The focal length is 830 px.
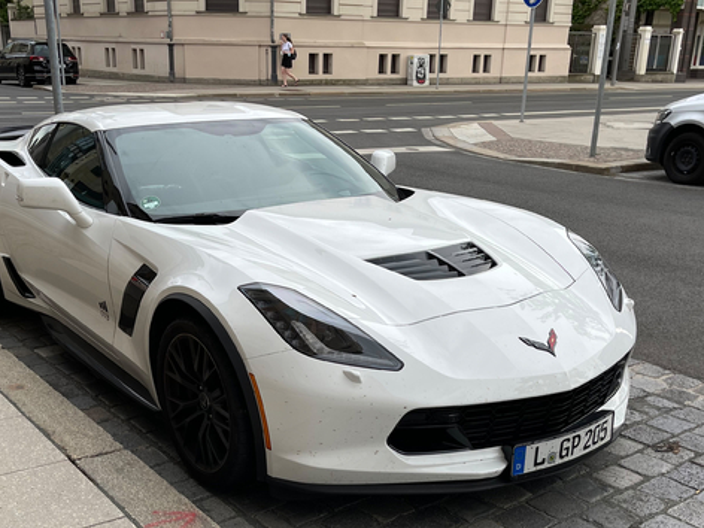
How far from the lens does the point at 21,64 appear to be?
2920 centimetres

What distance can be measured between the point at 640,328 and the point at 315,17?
2829cm

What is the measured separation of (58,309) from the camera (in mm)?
4230

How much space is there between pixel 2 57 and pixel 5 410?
1202 inches

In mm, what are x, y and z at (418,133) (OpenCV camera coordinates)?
(1380, -2720, 17405)

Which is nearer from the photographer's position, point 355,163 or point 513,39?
point 355,163

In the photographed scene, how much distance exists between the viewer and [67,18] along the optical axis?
37829mm

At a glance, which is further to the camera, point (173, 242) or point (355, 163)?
point (355, 163)

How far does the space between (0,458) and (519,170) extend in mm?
10211

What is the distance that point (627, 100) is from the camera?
29.0 meters

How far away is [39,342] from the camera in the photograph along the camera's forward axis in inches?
195

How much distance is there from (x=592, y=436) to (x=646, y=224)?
5.89 meters

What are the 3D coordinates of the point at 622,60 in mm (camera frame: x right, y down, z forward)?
(14311, -10765, 44676)

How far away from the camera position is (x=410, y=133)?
681 inches

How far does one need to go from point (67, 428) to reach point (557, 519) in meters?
2.09

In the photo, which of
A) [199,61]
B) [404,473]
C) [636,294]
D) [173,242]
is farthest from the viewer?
[199,61]

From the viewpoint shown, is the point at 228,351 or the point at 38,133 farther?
the point at 38,133

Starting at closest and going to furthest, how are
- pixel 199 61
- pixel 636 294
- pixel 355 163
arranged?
pixel 355 163 < pixel 636 294 < pixel 199 61

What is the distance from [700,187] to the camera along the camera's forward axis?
11046 mm

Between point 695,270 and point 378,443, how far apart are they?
4.80m

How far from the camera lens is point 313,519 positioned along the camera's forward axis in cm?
310

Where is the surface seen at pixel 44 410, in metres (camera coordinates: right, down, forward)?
(-1.42, 0.68, 3.75)

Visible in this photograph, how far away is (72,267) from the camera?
157 inches
